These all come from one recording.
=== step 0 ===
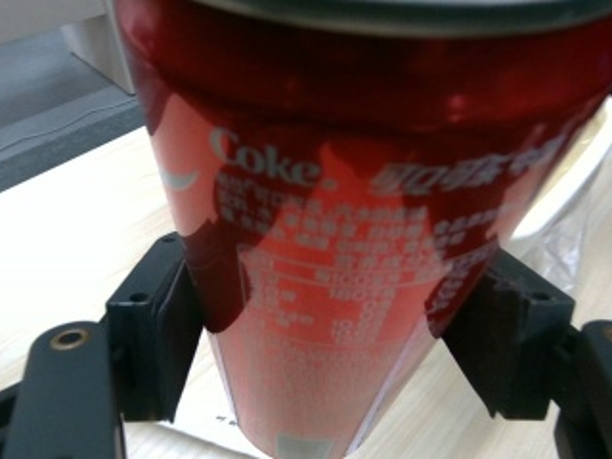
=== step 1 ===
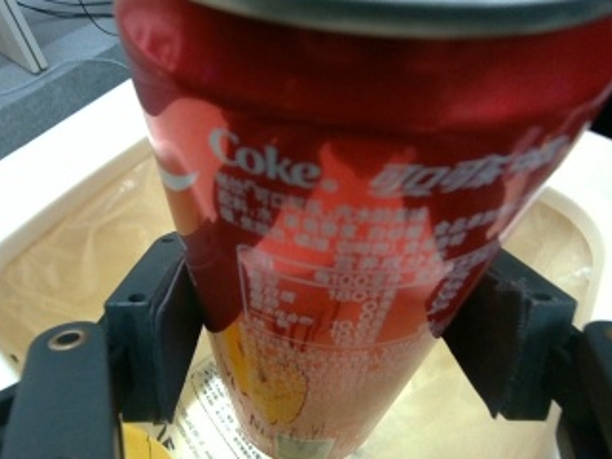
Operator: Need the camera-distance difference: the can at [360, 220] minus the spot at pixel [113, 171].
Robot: -3.5 inches
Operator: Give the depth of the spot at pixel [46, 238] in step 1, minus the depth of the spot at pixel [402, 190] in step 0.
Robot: 3.3 inches
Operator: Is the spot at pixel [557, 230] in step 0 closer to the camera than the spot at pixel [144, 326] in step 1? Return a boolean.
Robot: False
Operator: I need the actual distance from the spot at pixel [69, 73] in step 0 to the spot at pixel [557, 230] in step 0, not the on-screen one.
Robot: 80.6 inches
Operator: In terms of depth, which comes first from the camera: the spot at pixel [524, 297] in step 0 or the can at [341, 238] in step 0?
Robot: The can at [341, 238] in step 0
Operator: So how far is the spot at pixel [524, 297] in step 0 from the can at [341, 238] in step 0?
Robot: 1.6 inches
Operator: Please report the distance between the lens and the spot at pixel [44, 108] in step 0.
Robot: 62.2 inches
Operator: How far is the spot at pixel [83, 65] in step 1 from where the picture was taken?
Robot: 57.3 inches
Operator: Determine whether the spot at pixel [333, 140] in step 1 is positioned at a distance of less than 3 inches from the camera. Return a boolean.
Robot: True
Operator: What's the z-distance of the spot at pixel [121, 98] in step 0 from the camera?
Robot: 64.8 inches
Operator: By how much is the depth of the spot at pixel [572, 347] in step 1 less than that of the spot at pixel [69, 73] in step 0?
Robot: 66.5 inches
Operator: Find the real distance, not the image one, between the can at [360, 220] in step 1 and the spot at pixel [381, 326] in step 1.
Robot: 0.9 inches
